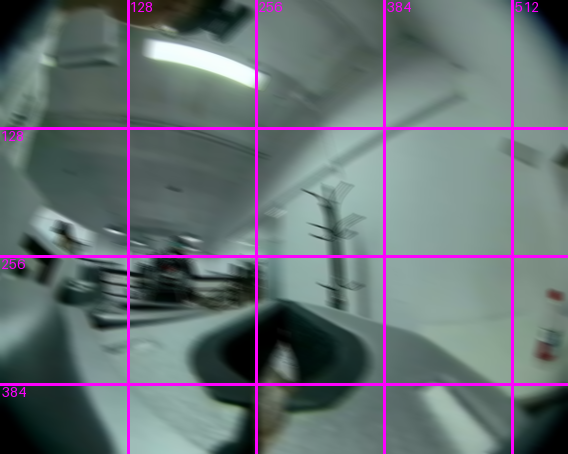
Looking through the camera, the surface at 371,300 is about 0.9 m away.
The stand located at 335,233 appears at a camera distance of 0.9 m.
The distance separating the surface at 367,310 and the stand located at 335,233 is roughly 0.7 m.
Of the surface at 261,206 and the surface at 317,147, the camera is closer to the surface at 317,147.
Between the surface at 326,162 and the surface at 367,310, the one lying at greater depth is the surface at 326,162.
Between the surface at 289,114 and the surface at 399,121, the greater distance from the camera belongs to the surface at 289,114.
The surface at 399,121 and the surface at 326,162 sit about 0.8 m from each other.
